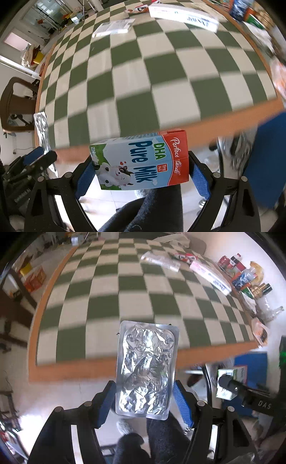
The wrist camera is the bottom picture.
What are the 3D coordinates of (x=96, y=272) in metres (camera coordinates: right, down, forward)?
(-0.180, -0.304, 0.296)

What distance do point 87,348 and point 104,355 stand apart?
46 mm

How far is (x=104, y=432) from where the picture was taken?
2.557 feet

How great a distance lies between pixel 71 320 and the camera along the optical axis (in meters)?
0.238

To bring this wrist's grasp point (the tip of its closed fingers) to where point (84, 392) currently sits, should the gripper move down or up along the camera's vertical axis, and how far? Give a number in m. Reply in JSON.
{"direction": "down", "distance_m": 0.315}

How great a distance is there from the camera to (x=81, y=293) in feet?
0.866

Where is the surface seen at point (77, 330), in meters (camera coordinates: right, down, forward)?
(-0.165, -0.057, 0.236)

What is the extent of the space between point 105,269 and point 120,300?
7.57 inches

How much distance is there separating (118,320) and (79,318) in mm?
110

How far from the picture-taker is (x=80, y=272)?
0.946 feet

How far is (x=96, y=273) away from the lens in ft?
0.970

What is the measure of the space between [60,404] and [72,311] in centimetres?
100.4

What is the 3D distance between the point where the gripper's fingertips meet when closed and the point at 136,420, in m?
0.912

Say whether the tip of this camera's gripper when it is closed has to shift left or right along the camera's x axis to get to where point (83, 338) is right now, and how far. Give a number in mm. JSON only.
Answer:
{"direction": "left", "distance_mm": 147}

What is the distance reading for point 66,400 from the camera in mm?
779

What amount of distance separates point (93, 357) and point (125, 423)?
811mm

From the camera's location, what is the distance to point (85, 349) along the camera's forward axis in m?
0.228

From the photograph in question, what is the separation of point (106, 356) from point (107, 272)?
0.310m

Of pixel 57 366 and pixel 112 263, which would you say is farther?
pixel 112 263

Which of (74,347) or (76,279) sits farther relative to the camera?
(76,279)

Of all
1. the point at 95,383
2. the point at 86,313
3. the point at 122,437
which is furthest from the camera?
the point at 95,383

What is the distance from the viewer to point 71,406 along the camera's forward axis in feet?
2.548

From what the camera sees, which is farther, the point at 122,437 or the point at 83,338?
the point at 122,437

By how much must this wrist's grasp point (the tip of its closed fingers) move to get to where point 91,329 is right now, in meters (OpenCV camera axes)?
(-0.128, -0.093, 0.112)

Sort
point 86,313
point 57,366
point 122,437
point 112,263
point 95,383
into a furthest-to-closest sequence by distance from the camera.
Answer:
1. point 95,383
2. point 122,437
3. point 112,263
4. point 86,313
5. point 57,366

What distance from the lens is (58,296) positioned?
0.247 metres

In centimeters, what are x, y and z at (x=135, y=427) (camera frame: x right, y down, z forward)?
(-8.0, 66.2, 82.5)
